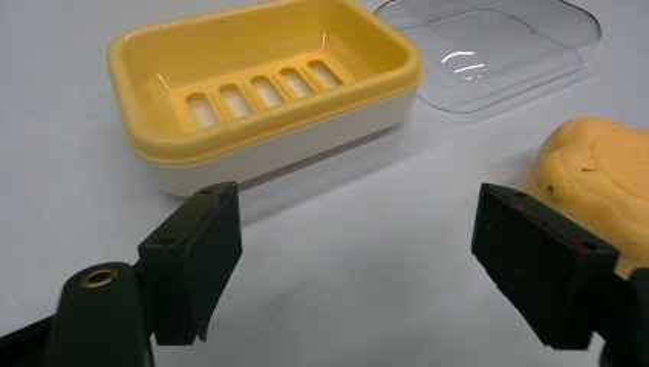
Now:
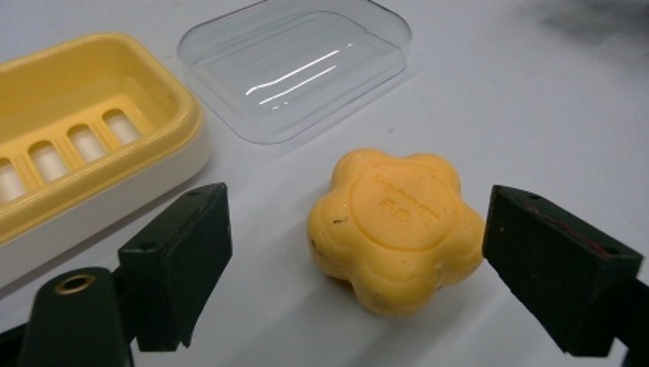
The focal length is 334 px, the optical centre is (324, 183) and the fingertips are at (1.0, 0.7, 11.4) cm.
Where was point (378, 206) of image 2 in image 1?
[626, 163]
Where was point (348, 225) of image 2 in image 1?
[598, 175]
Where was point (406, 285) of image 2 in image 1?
out of view
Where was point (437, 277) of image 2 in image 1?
out of view
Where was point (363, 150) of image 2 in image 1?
[592, 118]
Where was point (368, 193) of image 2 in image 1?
[612, 152]
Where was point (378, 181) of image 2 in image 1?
[620, 144]
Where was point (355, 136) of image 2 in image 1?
[540, 120]
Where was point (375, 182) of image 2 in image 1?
[617, 145]
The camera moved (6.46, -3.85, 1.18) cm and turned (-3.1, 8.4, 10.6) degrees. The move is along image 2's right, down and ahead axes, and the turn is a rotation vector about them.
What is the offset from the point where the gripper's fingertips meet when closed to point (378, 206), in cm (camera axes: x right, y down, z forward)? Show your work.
In image 1: (626, 163)
Lens distortion: small
Corrected for the turn = (626, 163) rotated by (3.1, -8.4, -10.6) degrees = (540, 102)
Parallax in x = 540 - 378 = 162 px
Pixels from centre = 540 - 324 = 216 px
Depth = (focal length * move right - pixels from centre * move ahead) / parallax = (334 * 6.46 - 216 * 1.18) / 162 = (2157.64 - 254.88) / 162 = 1902.76 / 162 = 11.7 cm
Right of the camera = (x - centre x) * depth / focal length = (378 - 324) * 11.7 / 334 = 1.9 cm
Down from the camera = (y - centre y) * depth / focal length = (206 - 183) * 11.7 / 334 = 0.8 cm
From the fingertips = (right, down, depth) - fingertips = (1.9, 0.8, 11.7) - (1.0, 0.7, 11.4) = (0.9, 0.1, 0.3) cm
Between the fingers? yes
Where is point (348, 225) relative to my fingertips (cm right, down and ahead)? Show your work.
In image 1: (598, 175)
Lens distortion: small
Corrected for the turn = (598, 175) rotated by (3.1, -8.4, -10.6) degrees = (519, 117)
Parallax in x = 519 - 348 = 171 px
Pixels from centre = 519 - 324 = 195 px
Depth = (focal length * move right - pixels from centre * move ahead) / parallax = (334 * 6.46 - 195 * 1.18) / 171 = (2157.64 - 230.1) / 171 = 1927.54 / 171 = 11.3 cm
Right of the camera = (x - centre x) * depth / focal length = (348 - 324) * 11.3 / 334 = 0.8 cm
Down from the camera = (y - centre y) * depth / focal length = (225 - 183) * 11.3 / 334 = 1.4 cm
From the fingertips = (right, down, depth) - fingertips = (0.8, 1.4, 11.3) - (1.0, 0.7, 11.4) = (-0.2, 0.7, -0.1) cm
Between the fingers? yes
